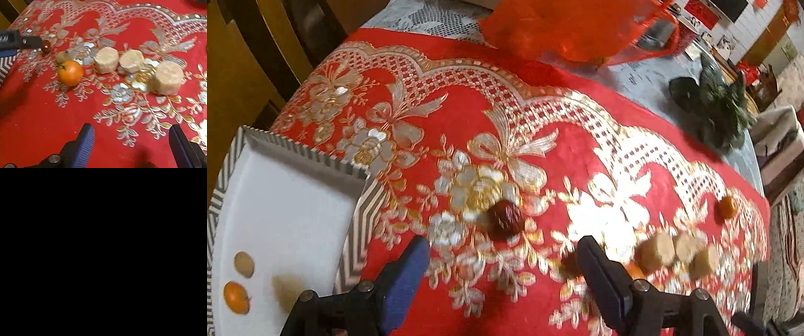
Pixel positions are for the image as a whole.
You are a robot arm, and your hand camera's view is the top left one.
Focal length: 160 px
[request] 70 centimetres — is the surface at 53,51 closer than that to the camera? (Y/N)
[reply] Y.
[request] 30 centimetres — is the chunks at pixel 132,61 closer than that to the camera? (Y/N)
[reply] Y.
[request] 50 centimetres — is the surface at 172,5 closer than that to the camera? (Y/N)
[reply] Y.
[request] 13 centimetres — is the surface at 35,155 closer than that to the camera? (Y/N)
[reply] N.
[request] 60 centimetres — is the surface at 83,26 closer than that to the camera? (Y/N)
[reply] Y.
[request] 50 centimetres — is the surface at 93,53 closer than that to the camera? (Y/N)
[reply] Y.
